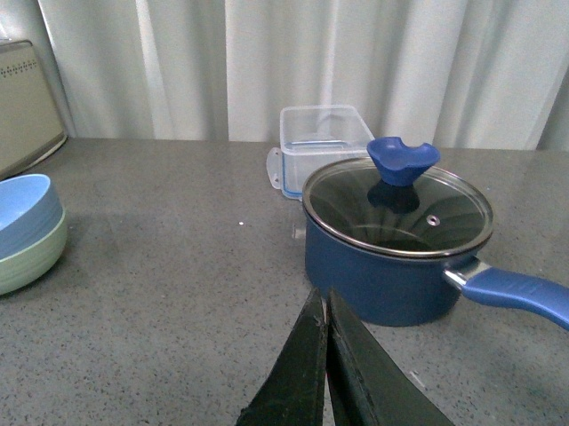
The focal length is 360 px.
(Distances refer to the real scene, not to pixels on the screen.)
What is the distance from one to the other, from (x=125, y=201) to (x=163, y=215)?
7.3cm

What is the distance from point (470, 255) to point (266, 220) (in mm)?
252

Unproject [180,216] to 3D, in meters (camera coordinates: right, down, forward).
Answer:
(-0.137, 0.000, 0.467)

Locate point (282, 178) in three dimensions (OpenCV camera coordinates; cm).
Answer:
(-0.4, -5.7, 52.6)

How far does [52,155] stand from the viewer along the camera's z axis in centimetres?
63.5

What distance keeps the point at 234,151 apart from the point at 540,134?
58.4 cm

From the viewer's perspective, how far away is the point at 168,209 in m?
0.48

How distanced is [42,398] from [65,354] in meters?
0.04

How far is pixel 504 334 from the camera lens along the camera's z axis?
0.31m

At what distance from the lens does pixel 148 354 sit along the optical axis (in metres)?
0.29

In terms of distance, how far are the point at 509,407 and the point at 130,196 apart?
0.50 metres

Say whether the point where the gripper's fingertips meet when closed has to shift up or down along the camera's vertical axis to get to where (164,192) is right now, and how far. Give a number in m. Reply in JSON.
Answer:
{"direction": "up", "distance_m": 0.060}

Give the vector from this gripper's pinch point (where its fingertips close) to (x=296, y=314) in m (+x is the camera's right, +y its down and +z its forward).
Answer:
(0.003, 0.067, 0.227)

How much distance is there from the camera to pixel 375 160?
0.30 m

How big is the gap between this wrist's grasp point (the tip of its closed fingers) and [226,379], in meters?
0.21

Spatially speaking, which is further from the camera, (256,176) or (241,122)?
(241,122)

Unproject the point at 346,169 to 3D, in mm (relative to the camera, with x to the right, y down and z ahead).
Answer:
(65, -51, 374)

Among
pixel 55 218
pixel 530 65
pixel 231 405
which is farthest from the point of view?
pixel 530 65

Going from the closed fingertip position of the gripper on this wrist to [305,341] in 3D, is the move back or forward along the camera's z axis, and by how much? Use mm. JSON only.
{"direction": "back", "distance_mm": 24}

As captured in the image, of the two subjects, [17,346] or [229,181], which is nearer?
[17,346]

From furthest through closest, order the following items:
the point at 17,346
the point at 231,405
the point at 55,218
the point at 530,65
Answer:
the point at 530,65
the point at 55,218
the point at 17,346
the point at 231,405

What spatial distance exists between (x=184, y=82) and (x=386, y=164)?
0.47m

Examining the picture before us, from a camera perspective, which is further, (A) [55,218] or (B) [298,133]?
(B) [298,133]

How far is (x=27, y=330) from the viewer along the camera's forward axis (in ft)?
1.02

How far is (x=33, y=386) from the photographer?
10.53 inches

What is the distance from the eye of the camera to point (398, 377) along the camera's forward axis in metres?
0.07

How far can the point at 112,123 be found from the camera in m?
0.69
